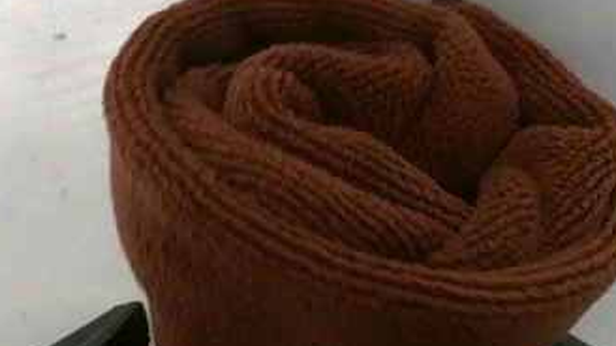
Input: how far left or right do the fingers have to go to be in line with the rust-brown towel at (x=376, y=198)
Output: 0.8 centimeters right
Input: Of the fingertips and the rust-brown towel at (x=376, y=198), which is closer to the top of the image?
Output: the rust-brown towel at (x=376, y=198)
